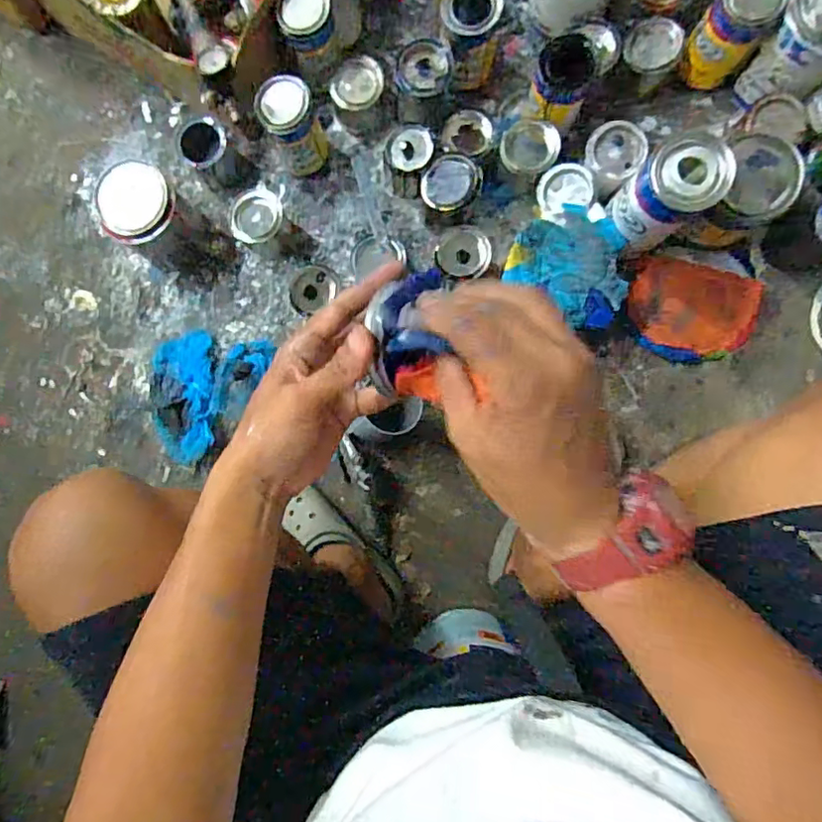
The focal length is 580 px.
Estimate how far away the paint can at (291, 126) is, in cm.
78.0
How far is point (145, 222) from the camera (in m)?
0.76
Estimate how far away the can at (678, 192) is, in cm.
67.1
